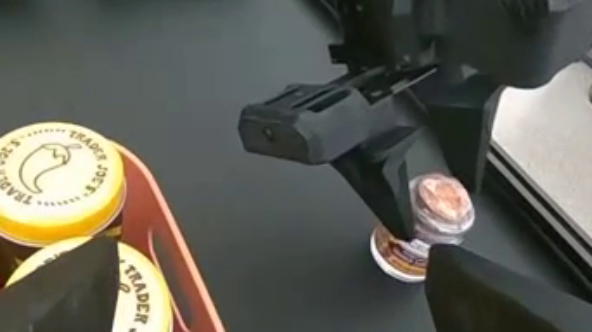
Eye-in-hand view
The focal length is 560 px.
- the jar at [433, 217] ahead of fingertips along the gripper's axis: 0.166m
- end effector lateral offset to the jar at [433, 217]: right: 0.098m
